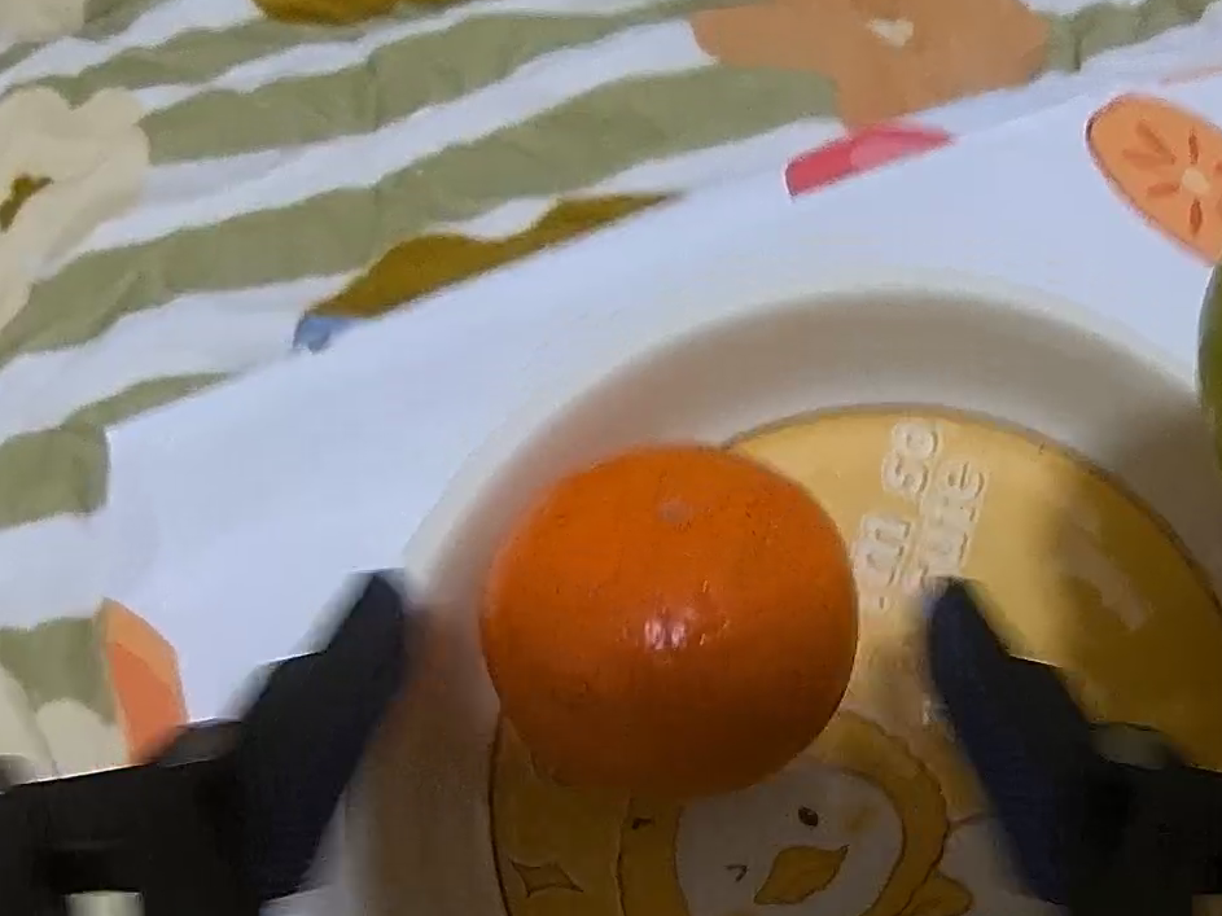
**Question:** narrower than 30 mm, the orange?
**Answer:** no

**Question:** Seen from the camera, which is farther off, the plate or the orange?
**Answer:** the plate

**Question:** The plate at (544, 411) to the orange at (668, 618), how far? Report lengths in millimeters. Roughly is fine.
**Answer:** about 53 mm

